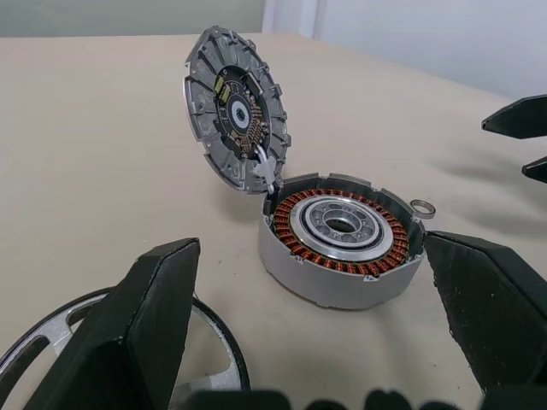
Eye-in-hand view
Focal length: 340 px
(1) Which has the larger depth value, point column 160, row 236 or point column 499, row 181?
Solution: It would be point column 499, row 181.
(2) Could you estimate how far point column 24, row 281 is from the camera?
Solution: Somewhere near 13.7 cm.
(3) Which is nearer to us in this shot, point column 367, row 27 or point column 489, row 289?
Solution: That would be point column 489, row 289.
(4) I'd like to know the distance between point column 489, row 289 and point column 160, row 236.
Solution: roughly 14.2 cm
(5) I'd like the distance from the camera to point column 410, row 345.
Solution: The camera is 14.5 cm from point column 410, row 345.
